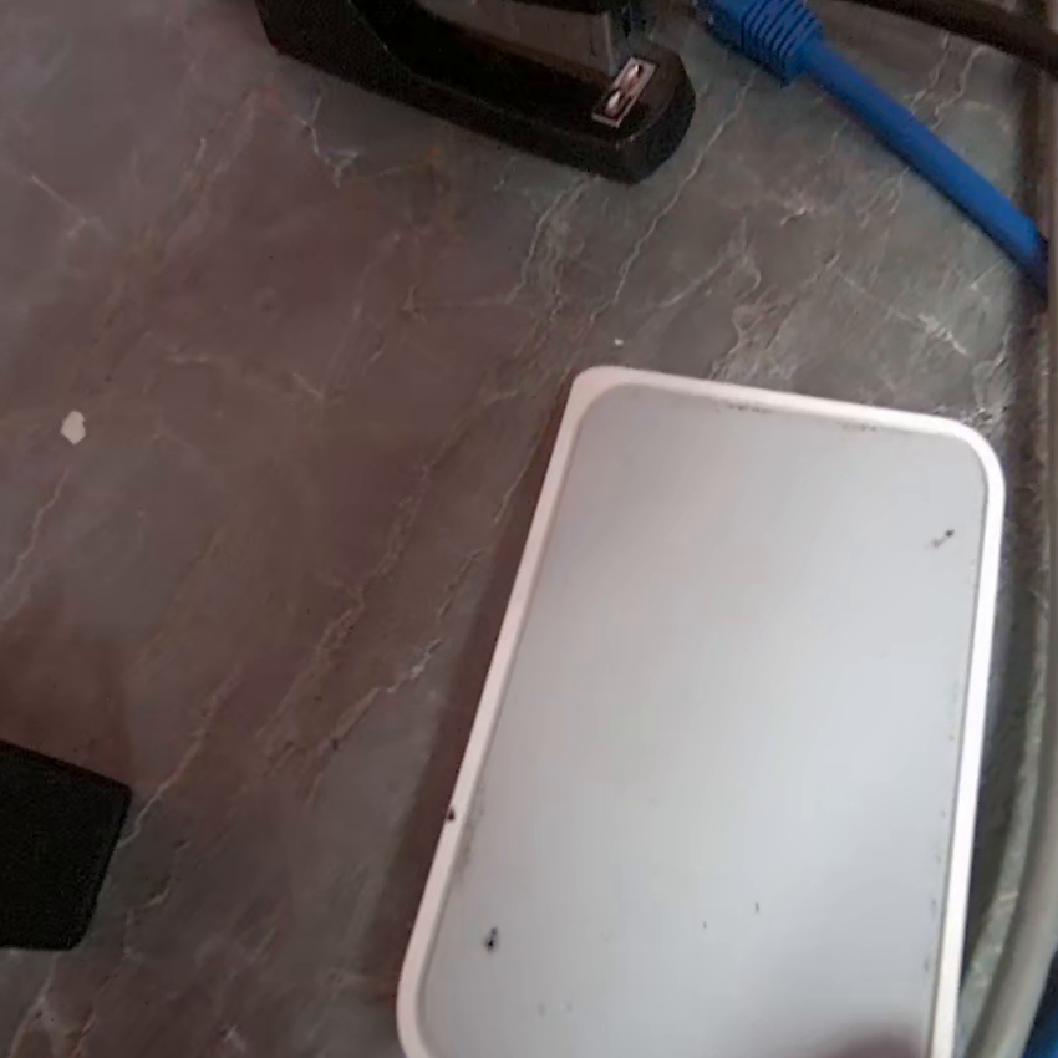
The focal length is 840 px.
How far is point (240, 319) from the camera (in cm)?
17.7
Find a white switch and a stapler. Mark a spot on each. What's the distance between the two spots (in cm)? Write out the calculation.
White switch: pixel (711, 786), depth ~ 11.4 cm
Stapler: pixel (478, 47), depth ~ 18.3 cm
Offset in the image plane ~ 14.7 cm
Depth offset = 18.3 - 11.4 = 6.9 cm
Distance = sqrt(offset in the image plane**2 + depth offset**2) = sqrt(14.7**2 + 6.9**2) = 16.2 cm
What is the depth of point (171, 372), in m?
0.17
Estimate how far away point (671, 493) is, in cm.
13.0
